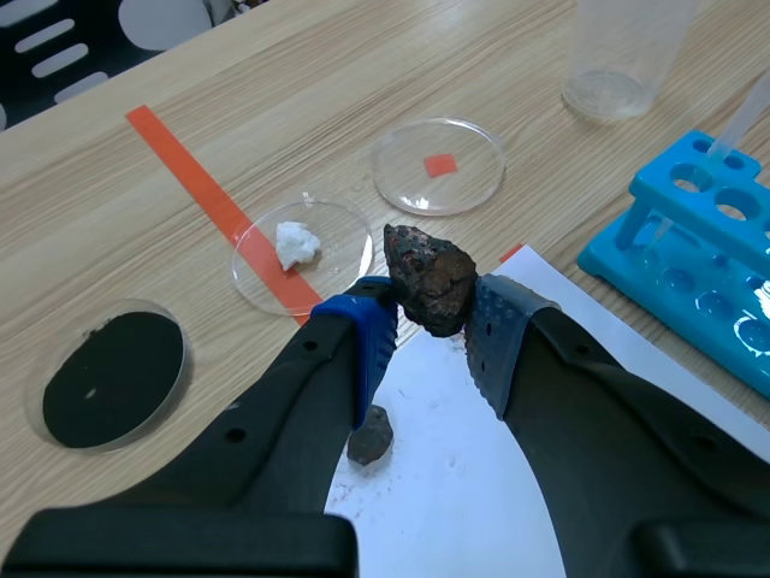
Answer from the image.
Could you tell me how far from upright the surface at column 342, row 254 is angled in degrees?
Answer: 90°.
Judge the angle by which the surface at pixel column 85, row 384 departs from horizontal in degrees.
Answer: 2°.
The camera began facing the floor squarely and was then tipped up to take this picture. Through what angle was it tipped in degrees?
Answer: 33°.
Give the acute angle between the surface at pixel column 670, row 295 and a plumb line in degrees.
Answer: 85°.
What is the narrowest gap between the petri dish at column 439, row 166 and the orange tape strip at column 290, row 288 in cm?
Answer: 8.0 centimetres.
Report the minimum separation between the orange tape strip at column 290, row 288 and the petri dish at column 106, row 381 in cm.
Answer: 5.4 centimetres.
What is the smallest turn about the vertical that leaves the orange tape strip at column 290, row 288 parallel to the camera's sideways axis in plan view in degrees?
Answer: 51°.
